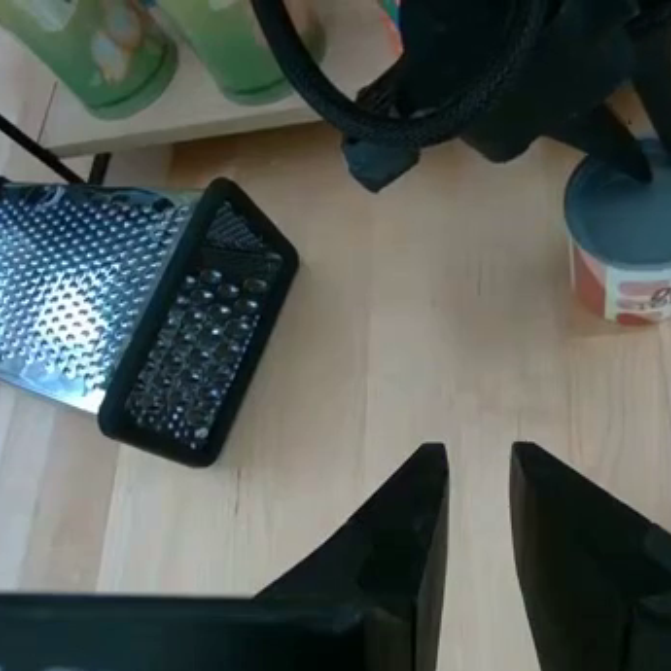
L/R offset to the metal grater at x=35, y=310: 7.7 in left.
the metal grater at x=35, y=310 depth from viewpoint: 11.9 in.
